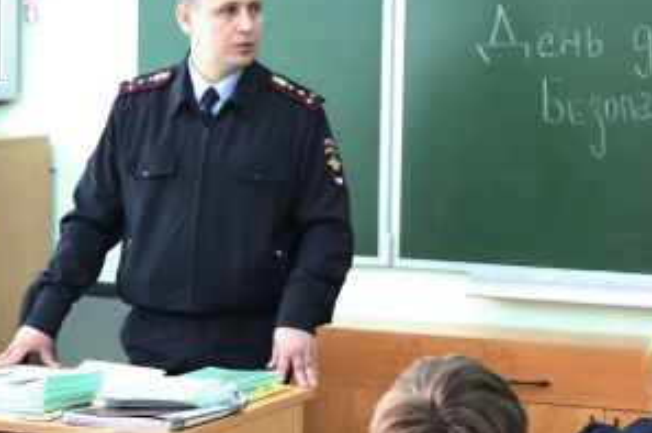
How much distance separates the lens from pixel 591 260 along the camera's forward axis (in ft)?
18.6

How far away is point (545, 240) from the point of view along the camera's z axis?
5726 mm

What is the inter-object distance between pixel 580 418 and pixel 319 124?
1215mm

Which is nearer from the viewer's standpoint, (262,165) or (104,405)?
(104,405)

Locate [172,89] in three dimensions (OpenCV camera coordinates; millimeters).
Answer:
(-392, -325, 4814)

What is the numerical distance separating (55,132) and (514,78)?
5.36 ft

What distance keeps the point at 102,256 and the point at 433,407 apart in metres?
2.59

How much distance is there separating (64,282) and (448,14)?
5.34 ft

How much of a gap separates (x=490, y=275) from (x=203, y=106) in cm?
138

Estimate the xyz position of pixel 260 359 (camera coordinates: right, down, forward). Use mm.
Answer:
(-167, 361, 4755)

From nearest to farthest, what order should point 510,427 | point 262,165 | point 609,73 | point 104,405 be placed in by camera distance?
1. point 510,427
2. point 104,405
3. point 262,165
4. point 609,73

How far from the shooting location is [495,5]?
5.69 meters

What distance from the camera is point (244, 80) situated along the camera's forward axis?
4782 millimetres

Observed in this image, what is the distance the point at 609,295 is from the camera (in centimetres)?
561

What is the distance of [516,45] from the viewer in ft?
18.7

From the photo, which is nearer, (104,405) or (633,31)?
(104,405)

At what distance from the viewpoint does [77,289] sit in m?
4.80

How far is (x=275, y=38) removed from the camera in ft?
19.6

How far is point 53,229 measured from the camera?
6.42 metres

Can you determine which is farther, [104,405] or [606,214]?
[606,214]

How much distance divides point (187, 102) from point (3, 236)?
1619 millimetres

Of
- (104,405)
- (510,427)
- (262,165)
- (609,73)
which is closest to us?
(510,427)

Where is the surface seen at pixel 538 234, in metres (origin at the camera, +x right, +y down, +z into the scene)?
(0.65, 0.05, 5.73)
